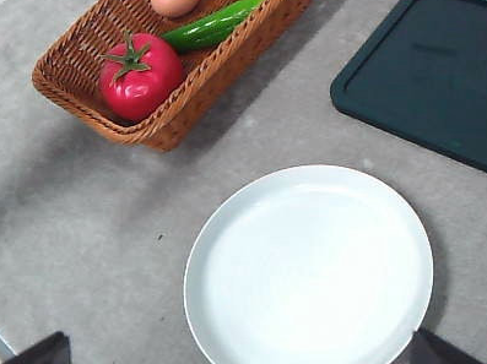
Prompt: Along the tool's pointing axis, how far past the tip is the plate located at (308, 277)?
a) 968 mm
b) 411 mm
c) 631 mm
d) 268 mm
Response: d

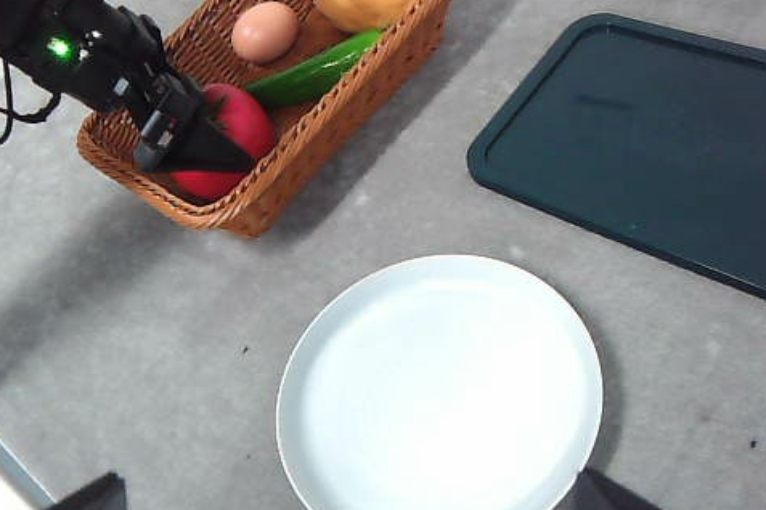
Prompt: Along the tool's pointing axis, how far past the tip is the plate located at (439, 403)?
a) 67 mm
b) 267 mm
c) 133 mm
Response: b

